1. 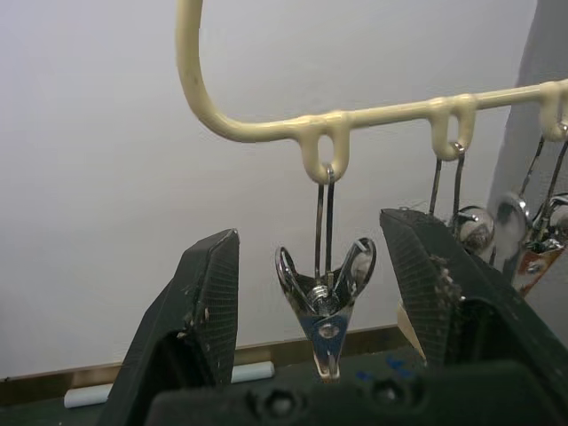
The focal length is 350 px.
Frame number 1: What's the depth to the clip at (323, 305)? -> 12.0 cm
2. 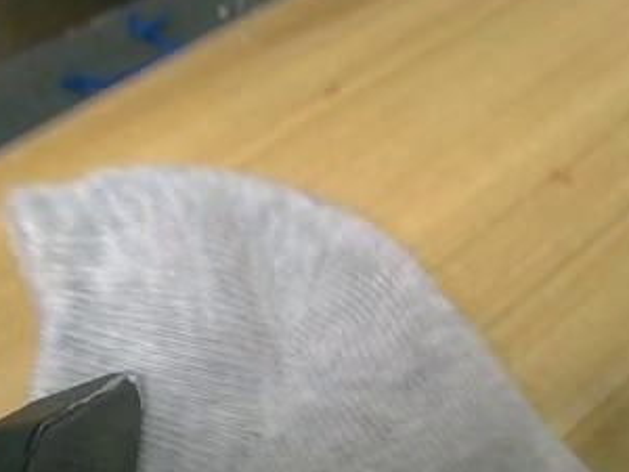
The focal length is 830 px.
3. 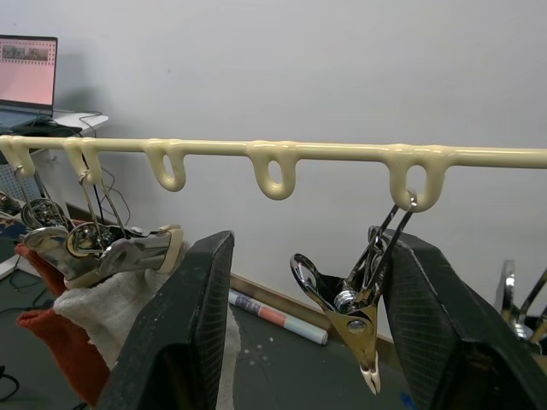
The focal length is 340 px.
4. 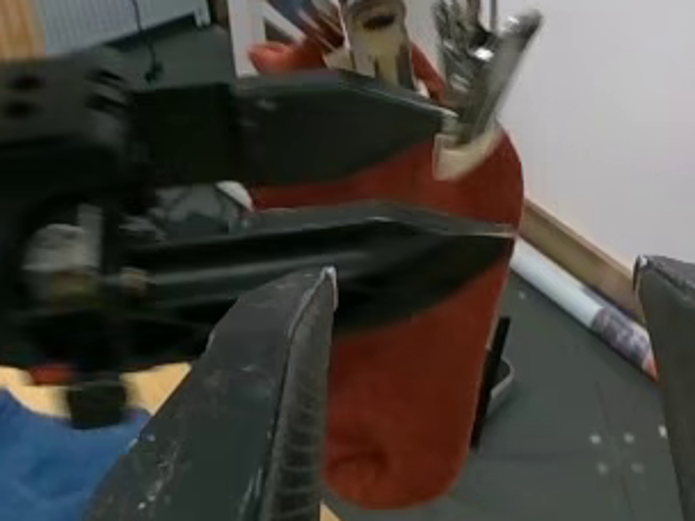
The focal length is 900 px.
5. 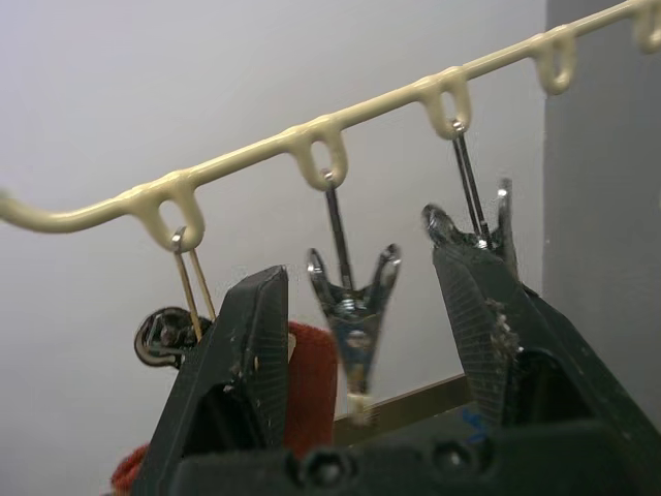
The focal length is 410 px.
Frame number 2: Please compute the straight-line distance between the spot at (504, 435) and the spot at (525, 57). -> 11.0 cm
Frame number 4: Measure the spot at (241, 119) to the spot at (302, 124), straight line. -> 1.3 cm
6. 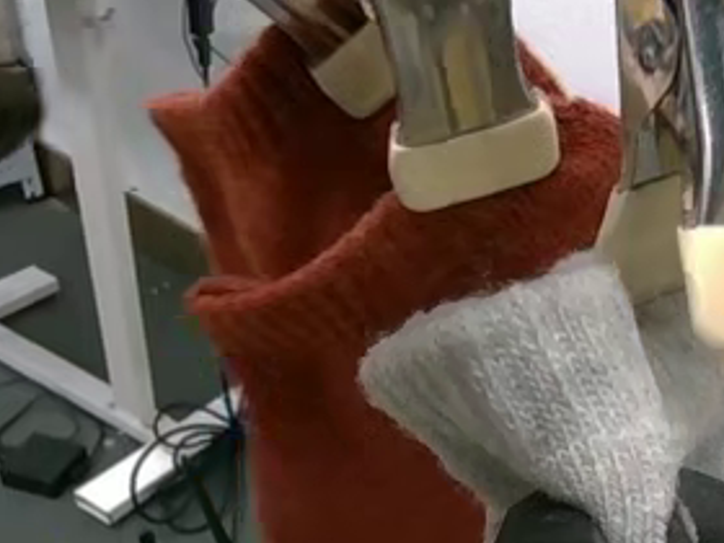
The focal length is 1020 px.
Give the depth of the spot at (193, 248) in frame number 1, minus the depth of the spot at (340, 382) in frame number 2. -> -2.8 cm
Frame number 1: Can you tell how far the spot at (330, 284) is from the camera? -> 12.0 cm
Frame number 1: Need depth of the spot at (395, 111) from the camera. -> 13.5 cm
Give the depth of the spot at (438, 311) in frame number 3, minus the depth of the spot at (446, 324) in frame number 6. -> -2.2 cm
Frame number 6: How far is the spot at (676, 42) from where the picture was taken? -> 8.6 cm
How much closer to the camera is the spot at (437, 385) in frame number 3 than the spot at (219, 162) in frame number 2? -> 9.9 cm
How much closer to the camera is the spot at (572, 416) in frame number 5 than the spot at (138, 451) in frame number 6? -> 121.5 cm
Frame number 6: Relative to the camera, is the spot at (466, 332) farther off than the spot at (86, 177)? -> nope
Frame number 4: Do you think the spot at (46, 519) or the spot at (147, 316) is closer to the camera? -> the spot at (147, 316)
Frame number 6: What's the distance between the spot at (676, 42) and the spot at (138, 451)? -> 125.1 cm
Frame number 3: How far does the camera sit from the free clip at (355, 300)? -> 9.5 cm
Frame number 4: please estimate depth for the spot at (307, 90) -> 19.0 cm
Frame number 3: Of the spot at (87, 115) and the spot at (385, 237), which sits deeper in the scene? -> the spot at (87, 115)
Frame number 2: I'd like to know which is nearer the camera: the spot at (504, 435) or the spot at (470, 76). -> the spot at (504, 435)
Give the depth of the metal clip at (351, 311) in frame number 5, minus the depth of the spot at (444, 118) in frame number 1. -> -2.5 cm
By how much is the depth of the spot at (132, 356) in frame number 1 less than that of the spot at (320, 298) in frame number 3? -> 3.5 cm
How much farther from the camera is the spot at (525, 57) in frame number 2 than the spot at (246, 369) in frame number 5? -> 13.1 cm
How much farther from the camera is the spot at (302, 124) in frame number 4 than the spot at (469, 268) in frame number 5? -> 11.0 cm
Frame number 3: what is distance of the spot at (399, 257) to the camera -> 8.4 cm
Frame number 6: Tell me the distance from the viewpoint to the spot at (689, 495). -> 7.8 cm
